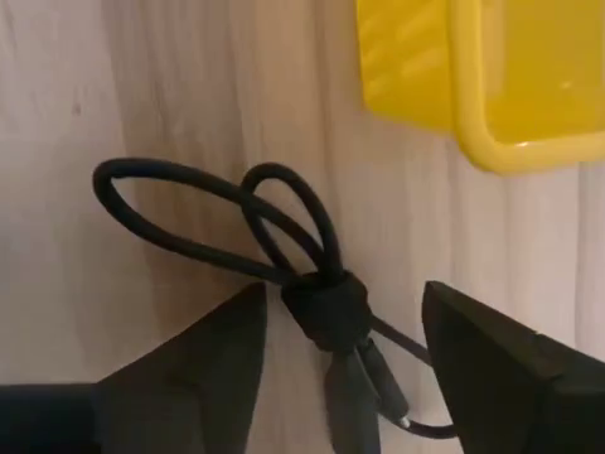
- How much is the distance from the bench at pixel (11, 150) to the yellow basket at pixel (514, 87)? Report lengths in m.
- 0.135 m.
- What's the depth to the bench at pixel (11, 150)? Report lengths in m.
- 0.088 m.
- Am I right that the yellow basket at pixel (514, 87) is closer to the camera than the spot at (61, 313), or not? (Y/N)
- N.
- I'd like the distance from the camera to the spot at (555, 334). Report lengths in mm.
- 151 mm.
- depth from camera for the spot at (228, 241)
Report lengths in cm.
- 10.6 cm.
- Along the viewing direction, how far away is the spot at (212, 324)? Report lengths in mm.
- 77 mm.
